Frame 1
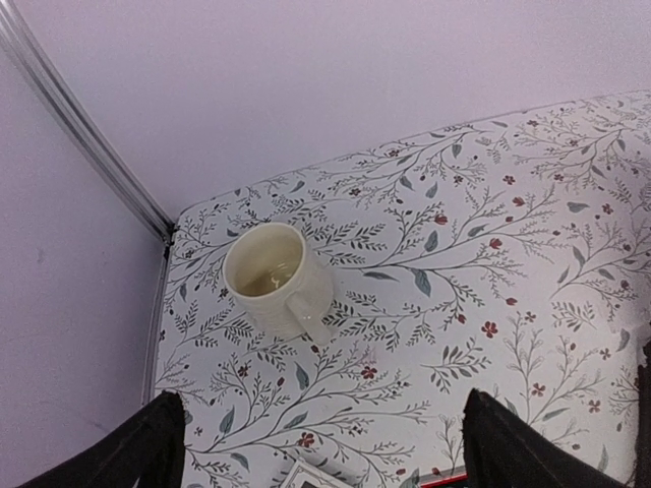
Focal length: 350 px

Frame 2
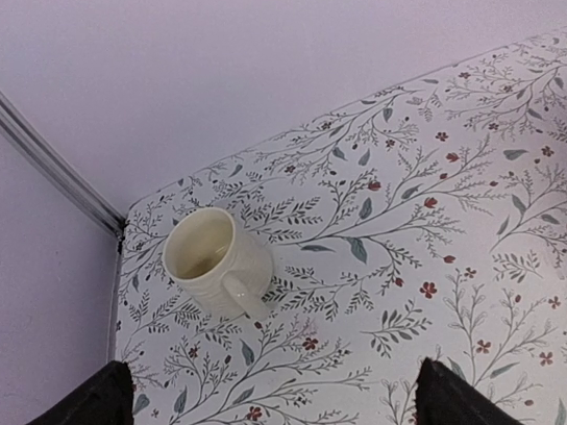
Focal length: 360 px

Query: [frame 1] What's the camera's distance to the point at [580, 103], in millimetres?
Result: 464 mm
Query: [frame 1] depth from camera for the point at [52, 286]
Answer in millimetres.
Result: 325 mm
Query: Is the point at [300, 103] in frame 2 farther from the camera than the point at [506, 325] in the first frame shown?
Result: yes
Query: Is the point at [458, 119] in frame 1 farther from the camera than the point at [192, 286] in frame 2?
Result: yes
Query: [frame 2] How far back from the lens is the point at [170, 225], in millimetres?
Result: 519 mm
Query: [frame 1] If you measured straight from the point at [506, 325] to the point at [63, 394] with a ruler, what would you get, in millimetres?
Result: 485 mm
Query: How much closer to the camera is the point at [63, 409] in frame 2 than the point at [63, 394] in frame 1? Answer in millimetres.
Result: 227 mm
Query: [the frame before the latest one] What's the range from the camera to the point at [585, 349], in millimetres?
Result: 261 mm
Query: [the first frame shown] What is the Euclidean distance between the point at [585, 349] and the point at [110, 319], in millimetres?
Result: 568 mm
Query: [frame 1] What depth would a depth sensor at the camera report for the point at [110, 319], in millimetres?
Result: 407 mm
